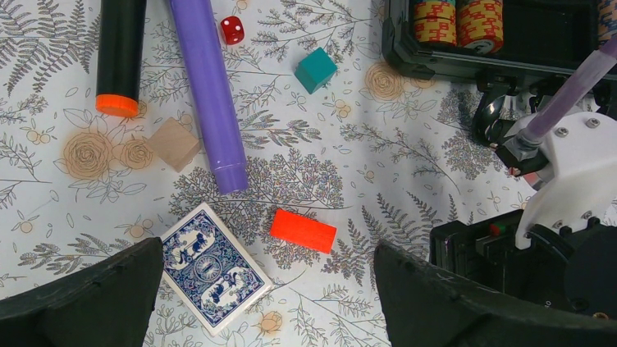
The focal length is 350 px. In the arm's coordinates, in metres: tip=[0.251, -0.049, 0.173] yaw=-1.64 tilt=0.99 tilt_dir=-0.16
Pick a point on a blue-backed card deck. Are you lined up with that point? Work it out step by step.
Blue-backed card deck: at (214, 275)
Where the gripper would land, going straight down: (244, 241)
Offset right in the picture ~ -0.025 m
Offset up in the picture ~ -0.027 m
Picture right, in the arm's axes = (cos(yaw), sin(yaw)) = (cos(-1.64), sin(-1.64)) = (-0.069, -0.998)
Picture up, in the arm's axes = (-sin(yaw), cos(yaw)) = (0.998, -0.069)
Move = offset right * picture right + offset up * picture up = -0.025 * (-0.069, -0.998) + (-0.027) * (0.998, -0.069) = (-0.025, 0.027) m
New position = tip + move = (0.251, -0.049) + (-0.025, 0.027) = (0.226, -0.022) m
Distance to move = sqrt((-0.025)**2 + 0.027**2) = 0.037 m
Lined up (within 0.02 m)? 0.037 >= 0.02, so no
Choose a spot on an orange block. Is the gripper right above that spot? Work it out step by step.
Orange block: at (299, 230)
Where the gripper would land, going straight down: (244, 241)
Offset right in the picture ~ 0.045 m
Offset up in the picture ~ 0.009 m
Picture right, in the arm's axes = (cos(yaw), sin(yaw)) = (cos(-1.64), sin(-1.64)) = (-0.069, -0.998)
Picture up, in the arm's axes = (-sin(yaw), cos(yaw)) = (0.998, -0.069)
Move = offset right * picture right + offset up * picture up = 0.045 * (-0.069, -0.998) + 0.009 * (0.998, -0.069) = (0.006, -0.046) m
New position = tip + move = (0.251, -0.049) + (0.006, -0.046) = (0.257, -0.095) m
Distance to move = sqrt(0.006**2 + (-0.046)**2) = 0.046 m
Lined up (within 0.02 m)? 0.046 >= 0.02, so no
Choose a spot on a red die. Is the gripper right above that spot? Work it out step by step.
Red die: at (231, 25)
Where the gripper would land, going straight down: (244, 241)
Offset right in the picture ~ -0.014 m
Offset up in the picture ~ 0.187 m
Picture right, in the arm's axes = (cos(yaw), sin(yaw)) = (cos(-1.64), sin(-1.64)) = (-0.069, -0.998)
Picture up, in the arm's axes = (-sin(yaw), cos(yaw)) = (0.998, -0.069)
Move = offset right * picture right + offset up * picture up = -0.014 * (-0.069, -0.998) + 0.187 * (0.998, -0.069) = (0.188, 0.001) m
New position = tip + move = (0.251, -0.049) + (0.188, 0.001) = (0.439, -0.048) m
Distance to move = sqrt(0.188**2 + 0.001**2) = 0.188 m
Lined up (within 0.02 m)? 0.188 >= 0.02, so no
